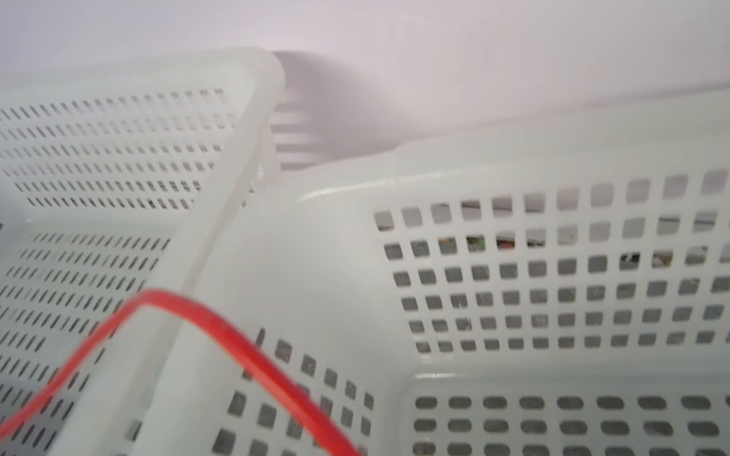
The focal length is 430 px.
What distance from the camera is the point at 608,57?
0.583 ft

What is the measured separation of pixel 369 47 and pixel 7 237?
35.5 cm

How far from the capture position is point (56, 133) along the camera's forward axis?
1.041 feet

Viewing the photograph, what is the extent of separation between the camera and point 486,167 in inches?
5.15

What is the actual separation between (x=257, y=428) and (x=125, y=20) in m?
0.240

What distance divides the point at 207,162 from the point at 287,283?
154 mm

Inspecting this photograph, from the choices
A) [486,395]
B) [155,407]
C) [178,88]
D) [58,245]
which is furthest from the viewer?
[58,245]

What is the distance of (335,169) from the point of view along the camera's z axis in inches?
5.92

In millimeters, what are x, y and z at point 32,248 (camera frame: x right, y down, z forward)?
(-271, 17, 378)

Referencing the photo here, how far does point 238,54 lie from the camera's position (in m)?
0.225

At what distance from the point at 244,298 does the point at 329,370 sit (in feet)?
0.150

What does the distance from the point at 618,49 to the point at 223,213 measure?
6.73 inches

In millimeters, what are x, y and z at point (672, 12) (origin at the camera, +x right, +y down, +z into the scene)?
(118, -77, 157)

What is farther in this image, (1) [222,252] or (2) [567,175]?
(1) [222,252]

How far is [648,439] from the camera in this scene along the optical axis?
0.502 ft

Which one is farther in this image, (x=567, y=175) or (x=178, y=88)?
(x=178, y=88)

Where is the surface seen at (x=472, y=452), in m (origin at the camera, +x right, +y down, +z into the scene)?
(0.046, 0.088, 0.173)

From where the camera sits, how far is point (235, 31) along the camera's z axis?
0.791ft

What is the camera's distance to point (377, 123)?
251 mm

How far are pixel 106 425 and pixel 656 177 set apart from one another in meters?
0.171

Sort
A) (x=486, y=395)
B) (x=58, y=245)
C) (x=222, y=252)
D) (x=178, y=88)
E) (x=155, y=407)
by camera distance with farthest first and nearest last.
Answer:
(x=58, y=245) > (x=178, y=88) > (x=486, y=395) > (x=222, y=252) > (x=155, y=407)

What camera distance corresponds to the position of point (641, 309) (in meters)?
0.152

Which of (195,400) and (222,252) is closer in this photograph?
(195,400)
